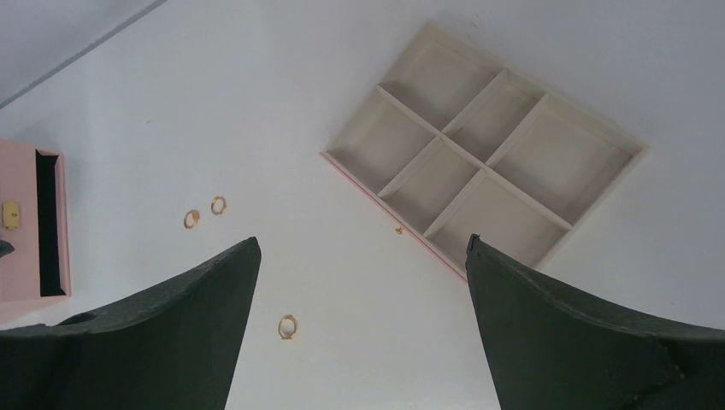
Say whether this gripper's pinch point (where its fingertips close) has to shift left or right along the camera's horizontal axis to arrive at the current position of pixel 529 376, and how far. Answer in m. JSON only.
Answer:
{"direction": "right", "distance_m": 0.043}

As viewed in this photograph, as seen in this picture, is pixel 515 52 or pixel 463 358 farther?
pixel 515 52

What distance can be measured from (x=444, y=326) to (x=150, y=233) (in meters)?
0.389

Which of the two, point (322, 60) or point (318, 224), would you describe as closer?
point (318, 224)

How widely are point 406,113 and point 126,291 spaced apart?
1.395ft

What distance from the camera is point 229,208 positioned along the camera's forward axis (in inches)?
17.13

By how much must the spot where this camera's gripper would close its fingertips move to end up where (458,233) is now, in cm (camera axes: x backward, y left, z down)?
(-17.9, -8.5, 0.8)

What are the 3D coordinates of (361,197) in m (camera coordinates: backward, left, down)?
(-0.374, 0.004, -0.008)

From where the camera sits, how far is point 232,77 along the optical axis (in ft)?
1.524

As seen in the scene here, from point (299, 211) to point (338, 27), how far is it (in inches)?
8.35

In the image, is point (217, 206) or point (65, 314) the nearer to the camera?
point (217, 206)

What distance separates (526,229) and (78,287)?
0.587 m

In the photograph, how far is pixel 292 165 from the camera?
16.18 inches

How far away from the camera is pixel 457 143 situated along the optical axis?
1.117 ft

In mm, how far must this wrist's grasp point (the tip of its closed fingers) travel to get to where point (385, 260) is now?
210

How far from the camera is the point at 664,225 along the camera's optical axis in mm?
278

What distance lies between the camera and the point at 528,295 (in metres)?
0.093

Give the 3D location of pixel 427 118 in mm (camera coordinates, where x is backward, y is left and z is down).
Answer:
(-354, -59, -83)

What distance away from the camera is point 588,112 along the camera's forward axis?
28.6 centimetres

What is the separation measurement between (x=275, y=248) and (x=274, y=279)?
0.033 metres

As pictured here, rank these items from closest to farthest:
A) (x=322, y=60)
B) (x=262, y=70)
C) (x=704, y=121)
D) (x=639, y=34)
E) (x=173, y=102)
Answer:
(x=704, y=121), (x=639, y=34), (x=322, y=60), (x=262, y=70), (x=173, y=102)

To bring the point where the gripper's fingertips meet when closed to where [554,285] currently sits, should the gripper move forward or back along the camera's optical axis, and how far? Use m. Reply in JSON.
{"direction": "back", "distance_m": 0.053}

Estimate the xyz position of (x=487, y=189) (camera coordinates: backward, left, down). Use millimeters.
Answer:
(-325, -108, -14)

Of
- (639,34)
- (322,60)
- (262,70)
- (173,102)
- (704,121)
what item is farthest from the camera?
(173,102)

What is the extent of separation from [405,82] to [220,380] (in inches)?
12.76

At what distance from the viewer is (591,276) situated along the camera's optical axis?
11.43 inches

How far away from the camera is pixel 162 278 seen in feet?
1.501
